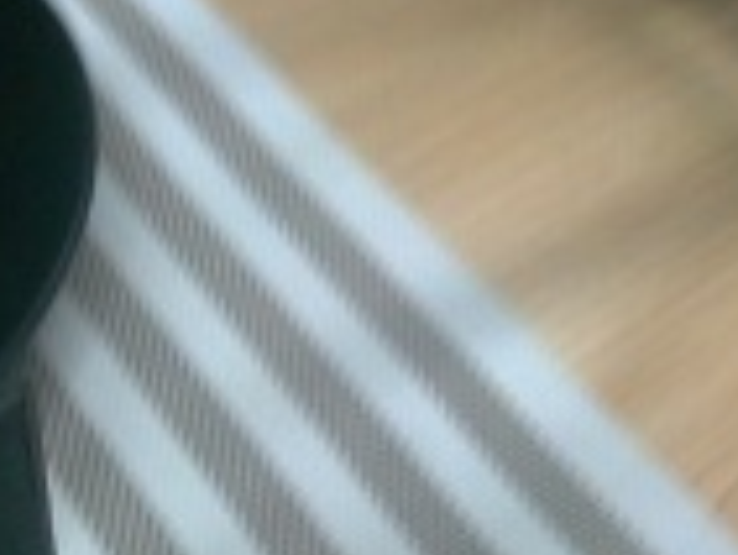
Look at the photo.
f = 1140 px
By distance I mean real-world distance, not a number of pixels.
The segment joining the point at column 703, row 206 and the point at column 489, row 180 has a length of fifty millimetres.
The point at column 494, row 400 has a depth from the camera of two hundred twenty-seven millimetres.
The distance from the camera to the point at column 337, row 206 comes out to two hundred sixty-two millimetres.
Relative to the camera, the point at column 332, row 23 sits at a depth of three hundred three millimetres.
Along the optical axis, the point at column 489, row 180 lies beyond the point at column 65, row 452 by forty-four millimetres.
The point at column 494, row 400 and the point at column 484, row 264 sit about thirty-six millimetres from each other.
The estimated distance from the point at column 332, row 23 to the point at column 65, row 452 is one hundred thirty-seven millimetres.
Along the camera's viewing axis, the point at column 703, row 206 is two hundred sixty millimetres out.
